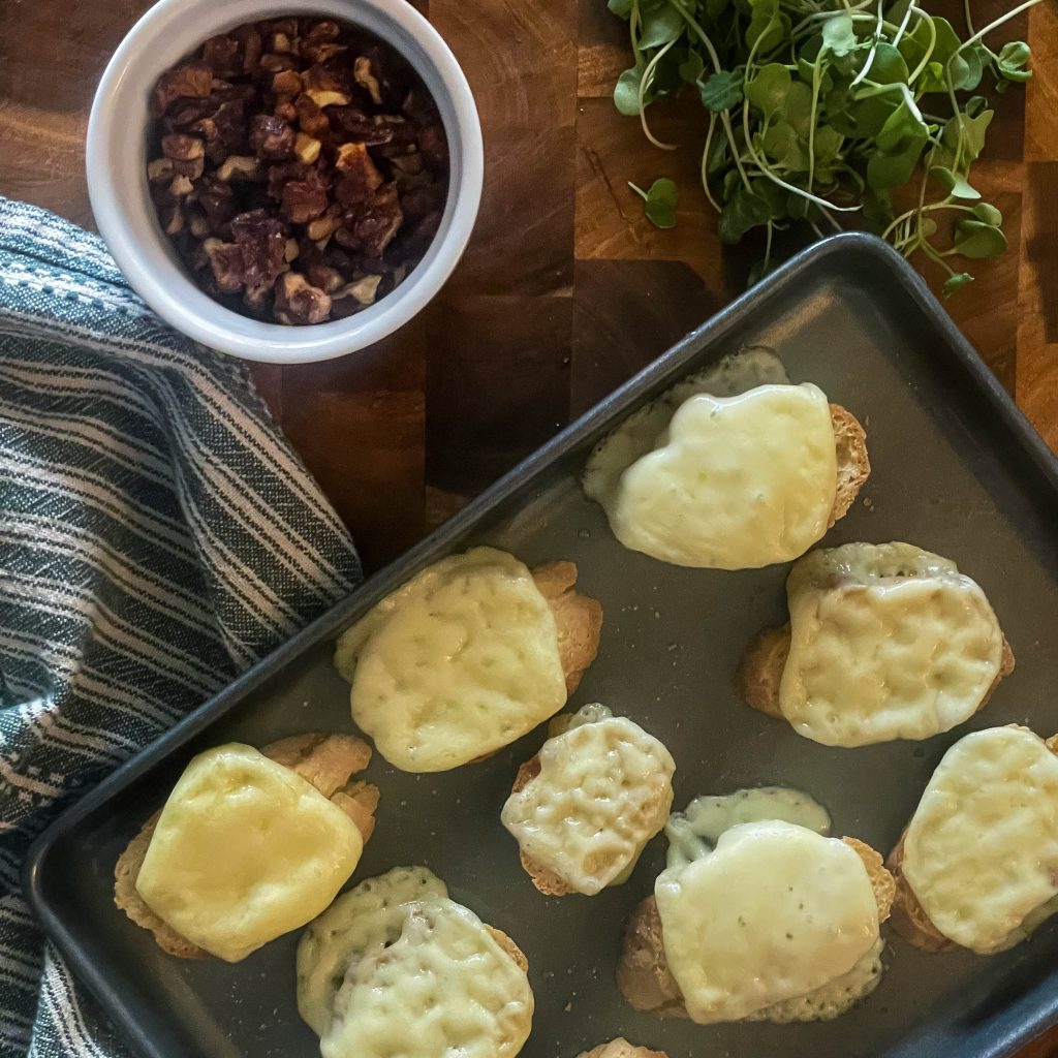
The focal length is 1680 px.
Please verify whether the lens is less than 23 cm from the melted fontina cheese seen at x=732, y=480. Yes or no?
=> no
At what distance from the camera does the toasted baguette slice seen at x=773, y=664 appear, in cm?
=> approximately 40.4 cm
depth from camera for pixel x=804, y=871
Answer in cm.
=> approximately 39.6 cm
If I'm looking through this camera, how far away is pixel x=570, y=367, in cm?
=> approximately 40.3 cm
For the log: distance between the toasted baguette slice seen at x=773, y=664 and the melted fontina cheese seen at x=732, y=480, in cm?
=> approximately 4.8 cm
